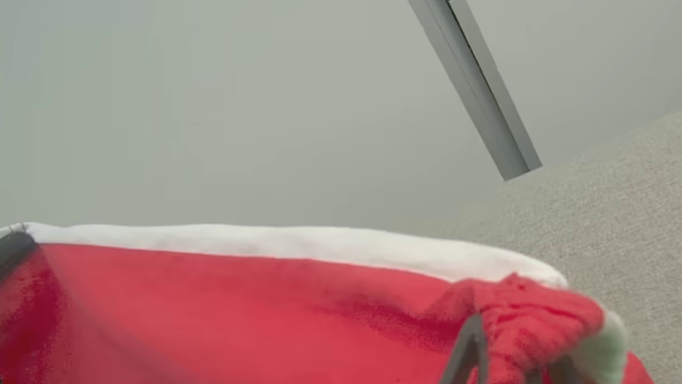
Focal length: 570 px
Which lies at a shorter distance from the camera: the spot at pixel (132, 175) or the spot at pixel (666, 24)? -> The spot at pixel (666, 24).
Under 100 mm from the camera, the spot at pixel (229, 256)? -> No.
Let me know how far beyond the spot at pixel (66, 246) the spot at pixel (384, 58) sits along the viewing direction. -> 435 mm.
